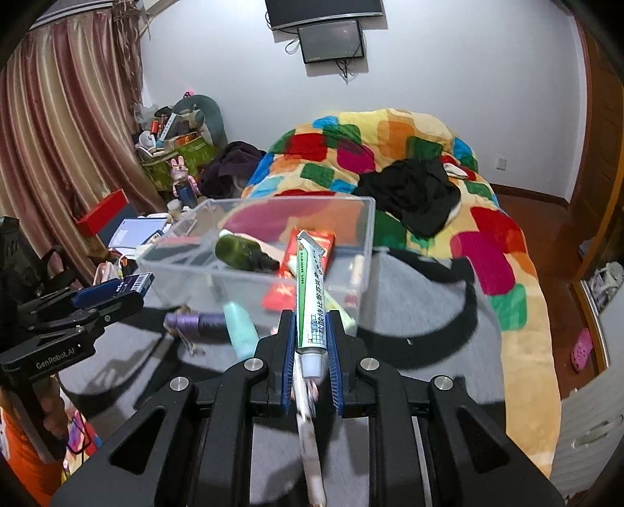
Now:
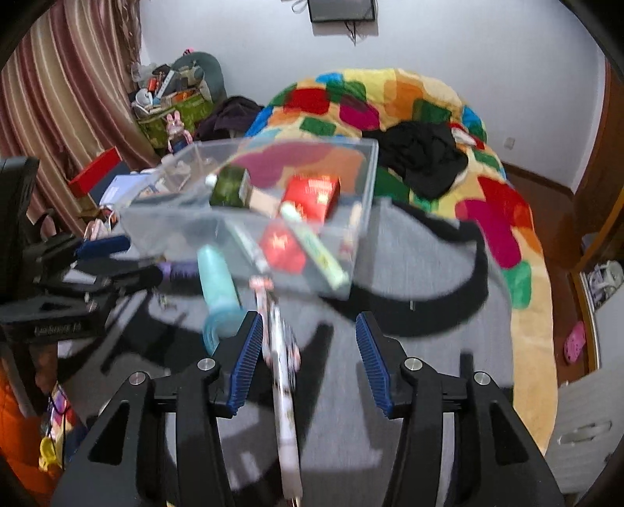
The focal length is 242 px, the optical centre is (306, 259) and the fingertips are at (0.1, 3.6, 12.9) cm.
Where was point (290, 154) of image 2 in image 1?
[292, 206]
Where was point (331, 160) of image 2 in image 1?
[331, 212]
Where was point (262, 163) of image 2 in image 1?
[267, 215]
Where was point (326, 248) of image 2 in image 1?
[333, 297]
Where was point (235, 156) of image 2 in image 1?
[241, 207]
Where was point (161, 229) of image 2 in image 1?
[181, 281]
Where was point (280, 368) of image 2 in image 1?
[302, 399]
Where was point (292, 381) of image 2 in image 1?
[312, 409]
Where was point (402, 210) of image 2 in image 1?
[397, 259]
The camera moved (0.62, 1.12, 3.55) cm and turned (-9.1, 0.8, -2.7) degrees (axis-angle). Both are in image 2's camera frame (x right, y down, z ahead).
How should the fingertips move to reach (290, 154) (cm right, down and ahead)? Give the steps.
Same point in image 1: (292, 206)
Lens distortion: too large to triangulate
Depth by eye ≈ 27.1 cm
Right of the camera ≈ -1.9 cm
Down from the camera ≈ -12.6 cm
Offset = (right, down, depth) - fingertips = (-1.9, -12.6, 27.1) - (0.1, 3.6, 12.9) = (-2.0, -16.2, 14.2) cm
If I closed now, would that point be between the fingertips? no
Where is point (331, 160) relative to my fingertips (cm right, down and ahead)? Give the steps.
Same point in image 1: (331, 212)
Lens distortion: too large to triangulate
Depth by eye ≈ 26.3 cm
Right of the camera ≈ 2.9 cm
Down from the camera ≈ -11.4 cm
Offset = (right, down, depth) - fingertips = (2.9, -11.4, 26.3) - (0.1, 3.6, 12.9) = (2.8, -15.0, 13.4) cm
If I closed now, would that point be between the fingertips? no
